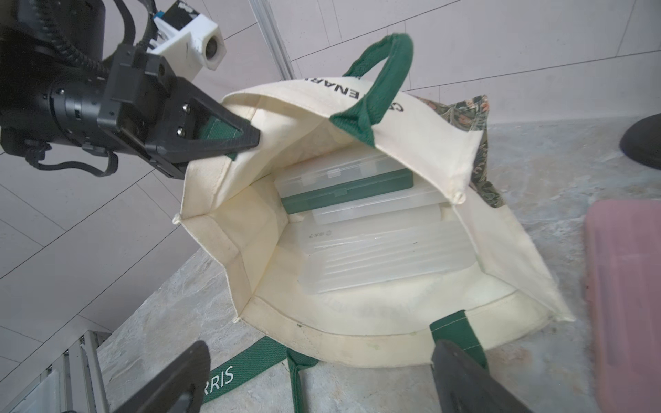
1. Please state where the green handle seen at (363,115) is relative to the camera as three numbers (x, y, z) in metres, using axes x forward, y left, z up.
(0.145, -0.026, 0.059)
